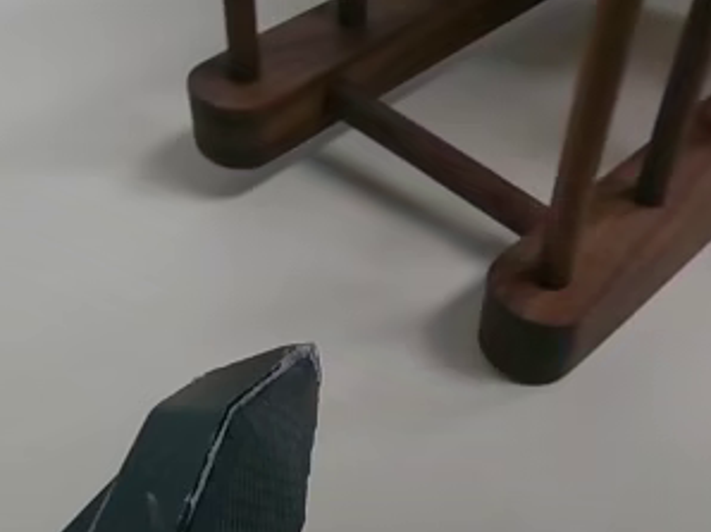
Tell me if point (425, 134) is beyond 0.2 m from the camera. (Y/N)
Y

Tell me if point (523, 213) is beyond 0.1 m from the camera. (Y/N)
Y

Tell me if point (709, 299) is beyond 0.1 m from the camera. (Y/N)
Y

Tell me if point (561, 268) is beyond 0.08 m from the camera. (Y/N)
Y

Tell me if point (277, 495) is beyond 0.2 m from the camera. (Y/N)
N

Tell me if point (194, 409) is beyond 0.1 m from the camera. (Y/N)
N

